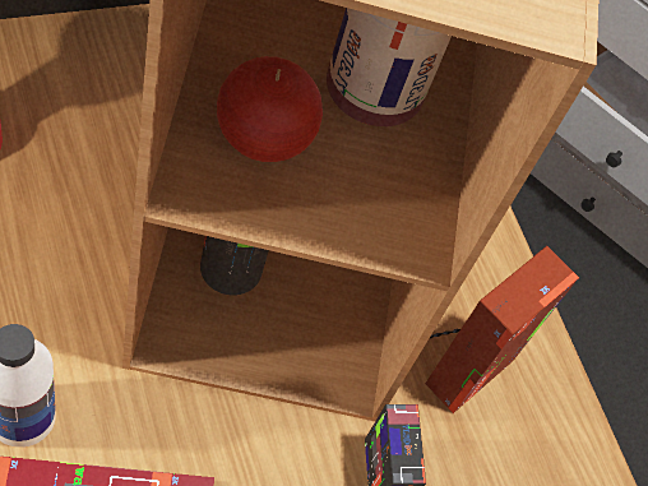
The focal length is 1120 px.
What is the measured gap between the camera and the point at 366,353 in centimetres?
107.3

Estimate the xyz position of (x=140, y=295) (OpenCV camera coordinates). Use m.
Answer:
(-0.153, 0.044, 0.952)

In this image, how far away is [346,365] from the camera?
41.83 inches

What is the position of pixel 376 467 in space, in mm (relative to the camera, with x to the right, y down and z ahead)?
(47, 198, 983)

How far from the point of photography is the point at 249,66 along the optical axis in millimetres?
803

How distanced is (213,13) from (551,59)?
1.254ft

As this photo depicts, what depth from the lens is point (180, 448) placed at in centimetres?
100.0

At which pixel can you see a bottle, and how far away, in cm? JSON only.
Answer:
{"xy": [18, 387], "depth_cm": 87.9}

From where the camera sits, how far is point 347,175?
852mm

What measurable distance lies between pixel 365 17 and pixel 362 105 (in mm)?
86

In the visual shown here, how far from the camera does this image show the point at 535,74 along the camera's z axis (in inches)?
27.75

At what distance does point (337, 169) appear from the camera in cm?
85.3

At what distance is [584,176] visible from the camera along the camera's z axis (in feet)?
7.135

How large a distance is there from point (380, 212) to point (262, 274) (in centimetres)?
28.0

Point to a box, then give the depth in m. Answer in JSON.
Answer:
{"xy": [394, 459], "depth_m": 0.937}
